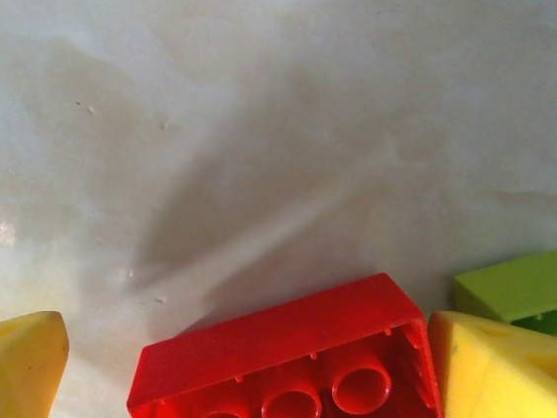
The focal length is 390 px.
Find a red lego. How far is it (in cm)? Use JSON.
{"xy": [342, 351], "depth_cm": 8.7}
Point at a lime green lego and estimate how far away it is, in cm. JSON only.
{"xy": [516, 291], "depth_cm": 9.5}
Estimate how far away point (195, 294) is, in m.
0.099
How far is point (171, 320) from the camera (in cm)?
10.1
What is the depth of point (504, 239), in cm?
10.2
